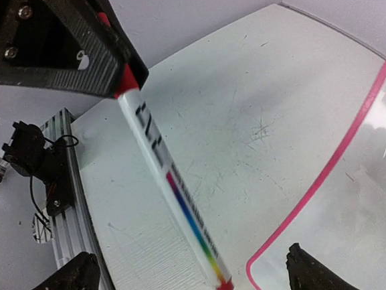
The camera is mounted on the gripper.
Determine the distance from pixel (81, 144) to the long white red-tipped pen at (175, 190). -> 491 mm
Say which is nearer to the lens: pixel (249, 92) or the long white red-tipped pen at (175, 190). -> the long white red-tipped pen at (175, 190)
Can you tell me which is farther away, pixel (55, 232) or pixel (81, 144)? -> pixel (81, 144)
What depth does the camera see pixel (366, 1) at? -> 358 mm
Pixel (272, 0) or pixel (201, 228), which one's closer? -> pixel (201, 228)
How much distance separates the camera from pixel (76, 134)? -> 529 mm
